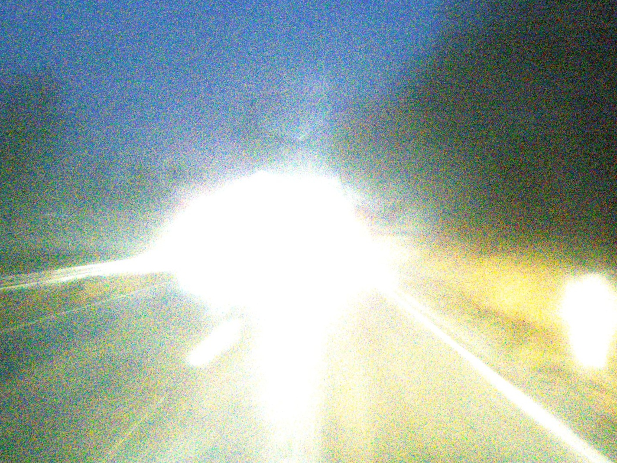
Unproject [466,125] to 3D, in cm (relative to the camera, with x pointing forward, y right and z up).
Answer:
(3462, 789, 506)

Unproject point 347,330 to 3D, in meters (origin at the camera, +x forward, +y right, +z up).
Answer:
(11.63, 0.65, -1.56)

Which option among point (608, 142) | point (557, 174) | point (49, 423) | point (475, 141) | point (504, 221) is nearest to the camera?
point (49, 423)

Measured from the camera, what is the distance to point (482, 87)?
31.5 metres

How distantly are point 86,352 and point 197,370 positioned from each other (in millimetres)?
1882

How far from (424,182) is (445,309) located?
115ft

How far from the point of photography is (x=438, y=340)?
10401 millimetres

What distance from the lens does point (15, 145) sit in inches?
1096

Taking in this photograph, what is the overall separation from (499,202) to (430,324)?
16.8m

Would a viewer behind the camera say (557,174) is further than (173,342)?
Yes

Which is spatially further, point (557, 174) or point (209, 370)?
point (557, 174)

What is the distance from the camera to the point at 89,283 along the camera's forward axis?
17.8m

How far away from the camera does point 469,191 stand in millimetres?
33224

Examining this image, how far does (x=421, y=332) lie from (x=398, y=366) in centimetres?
334

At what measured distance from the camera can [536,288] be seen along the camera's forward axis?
44.3ft

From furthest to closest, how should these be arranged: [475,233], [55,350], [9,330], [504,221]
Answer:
[475,233] > [504,221] > [9,330] > [55,350]

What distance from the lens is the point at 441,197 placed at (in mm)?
41612

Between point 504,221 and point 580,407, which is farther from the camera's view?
point 504,221

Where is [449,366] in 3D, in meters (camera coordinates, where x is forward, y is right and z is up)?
(8.34, 1.70, -1.55)

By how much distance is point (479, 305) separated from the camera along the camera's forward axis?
14.2 meters

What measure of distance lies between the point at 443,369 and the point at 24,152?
78.7 feet

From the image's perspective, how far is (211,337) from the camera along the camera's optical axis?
9990 mm

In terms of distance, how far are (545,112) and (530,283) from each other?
963cm
